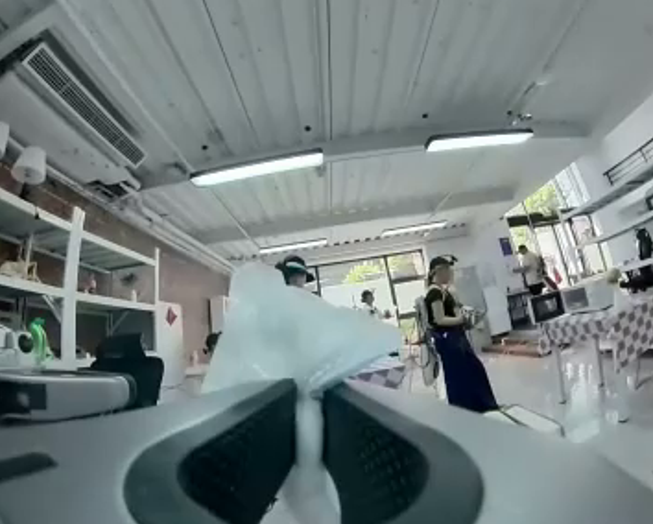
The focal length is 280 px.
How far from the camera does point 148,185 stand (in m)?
2.577

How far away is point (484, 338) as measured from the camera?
5018mm

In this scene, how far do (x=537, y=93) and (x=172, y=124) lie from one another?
3480 mm

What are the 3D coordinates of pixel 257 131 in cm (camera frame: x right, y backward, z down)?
(-63.2, -235.9, -119.2)

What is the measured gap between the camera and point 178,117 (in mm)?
1979

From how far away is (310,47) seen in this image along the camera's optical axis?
1.600 m

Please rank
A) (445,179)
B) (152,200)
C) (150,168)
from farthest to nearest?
(445,179), (152,200), (150,168)

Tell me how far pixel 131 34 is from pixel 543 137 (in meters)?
3.968

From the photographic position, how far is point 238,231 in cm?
436.5

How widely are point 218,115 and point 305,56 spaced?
888mm

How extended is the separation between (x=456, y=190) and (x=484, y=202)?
1.745ft

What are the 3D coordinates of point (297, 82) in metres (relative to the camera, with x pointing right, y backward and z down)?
(-0.212, -1.887, -1.373)

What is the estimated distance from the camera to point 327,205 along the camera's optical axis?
4138 millimetres

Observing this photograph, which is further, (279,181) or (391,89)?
(279,181)

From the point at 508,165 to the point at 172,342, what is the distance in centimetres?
477.3

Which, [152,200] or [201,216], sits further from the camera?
[201,216]

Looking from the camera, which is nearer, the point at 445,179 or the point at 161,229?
the point at 161,229

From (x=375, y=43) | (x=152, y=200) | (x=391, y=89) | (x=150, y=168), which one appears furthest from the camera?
(x=152, y=200)

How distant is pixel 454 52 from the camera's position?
5.639 feet

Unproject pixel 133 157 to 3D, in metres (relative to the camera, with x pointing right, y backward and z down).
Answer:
(-1.642, -1.990, -0.875)

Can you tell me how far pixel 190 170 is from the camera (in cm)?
226.3

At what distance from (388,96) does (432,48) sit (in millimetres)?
560

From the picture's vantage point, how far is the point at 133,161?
2.014 m
